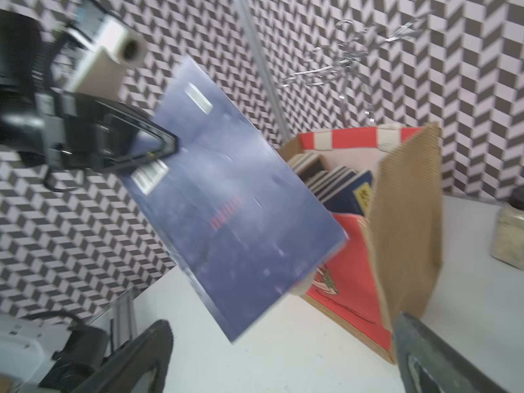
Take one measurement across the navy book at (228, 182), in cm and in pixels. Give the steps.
True size ≈ 14.7 cm
Edge pixels: (162, 239), (271, 146)
Size in pixels = √((271 - 162)² + (239 - 146)²) = 143 px
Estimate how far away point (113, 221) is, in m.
0.615
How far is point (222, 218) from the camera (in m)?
0.213
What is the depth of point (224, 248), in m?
0.212
